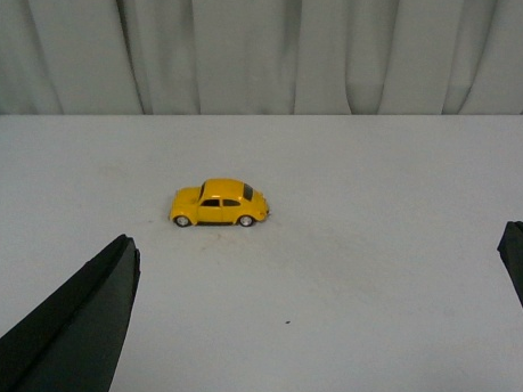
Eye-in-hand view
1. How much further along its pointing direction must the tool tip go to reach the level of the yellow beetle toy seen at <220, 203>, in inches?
11.5 inches
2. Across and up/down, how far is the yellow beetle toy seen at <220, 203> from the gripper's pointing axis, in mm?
53 millimeters left, 222 millimeters down
